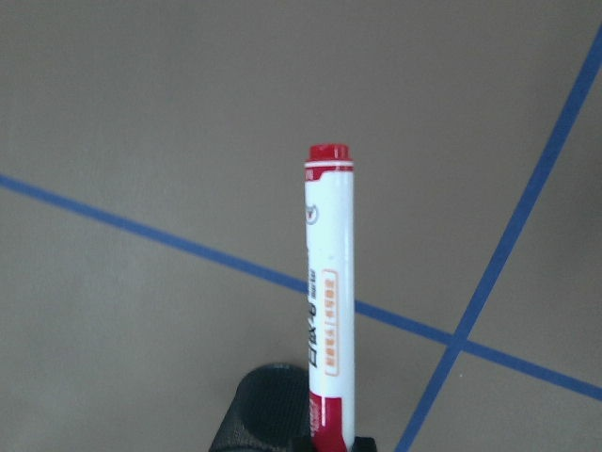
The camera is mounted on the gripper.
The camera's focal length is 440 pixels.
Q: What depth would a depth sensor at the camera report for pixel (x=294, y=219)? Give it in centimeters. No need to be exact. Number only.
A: 32
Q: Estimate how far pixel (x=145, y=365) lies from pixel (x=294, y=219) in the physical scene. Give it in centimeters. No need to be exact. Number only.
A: 19
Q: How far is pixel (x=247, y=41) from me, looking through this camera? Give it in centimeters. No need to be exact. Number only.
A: 30
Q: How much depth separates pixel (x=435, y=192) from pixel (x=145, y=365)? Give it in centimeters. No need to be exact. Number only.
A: 7
